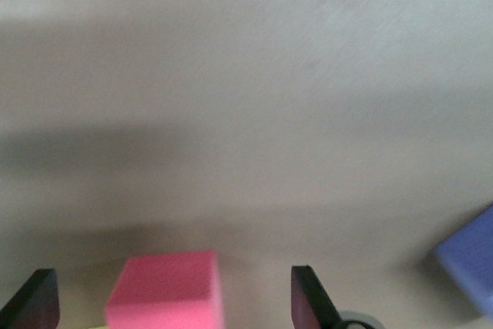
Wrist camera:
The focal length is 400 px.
Sliding the pink-red block located at (x=166, y=310) straight sideways out of the frame, which way is the shorter trip, left or right?
Left.
If you read the photo like a line of English text, does the pink-red block located at (x=166, y=310) come after or before the middle?
Before.
